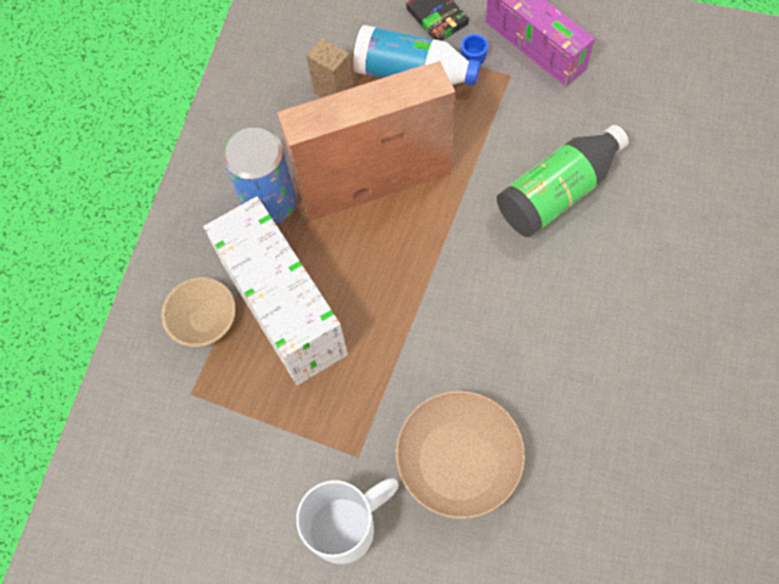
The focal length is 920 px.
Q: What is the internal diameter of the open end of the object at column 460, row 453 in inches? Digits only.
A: 5.1
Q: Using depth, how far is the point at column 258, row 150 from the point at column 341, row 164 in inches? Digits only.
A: 3.6
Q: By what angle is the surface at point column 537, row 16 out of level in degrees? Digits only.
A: 1
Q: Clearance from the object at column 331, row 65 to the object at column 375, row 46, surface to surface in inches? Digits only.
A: 0.5
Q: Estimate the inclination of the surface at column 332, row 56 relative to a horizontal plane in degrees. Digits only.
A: 0
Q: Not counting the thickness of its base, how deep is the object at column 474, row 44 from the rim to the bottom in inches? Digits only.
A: 0.9
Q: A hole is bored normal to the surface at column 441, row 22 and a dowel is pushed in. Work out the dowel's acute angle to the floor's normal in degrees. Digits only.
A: 0
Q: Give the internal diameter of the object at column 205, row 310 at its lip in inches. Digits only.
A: 3.0
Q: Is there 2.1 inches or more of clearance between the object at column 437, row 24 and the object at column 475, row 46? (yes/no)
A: no
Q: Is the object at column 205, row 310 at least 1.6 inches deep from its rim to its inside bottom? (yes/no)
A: no
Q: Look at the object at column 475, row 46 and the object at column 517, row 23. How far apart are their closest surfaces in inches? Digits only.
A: 1.3
